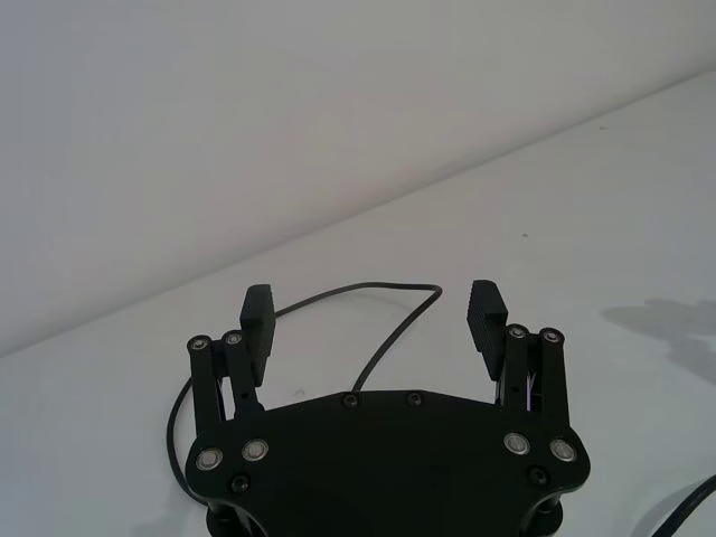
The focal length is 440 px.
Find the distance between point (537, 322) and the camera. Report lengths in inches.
about 13.2 inches
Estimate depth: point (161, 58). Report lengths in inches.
about 15.6 inches
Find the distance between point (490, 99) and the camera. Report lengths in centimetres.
about 55.8 centimetres
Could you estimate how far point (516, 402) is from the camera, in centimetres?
about 12.5 centimetres
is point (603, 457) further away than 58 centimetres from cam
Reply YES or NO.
NO
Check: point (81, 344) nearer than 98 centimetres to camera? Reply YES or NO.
YES
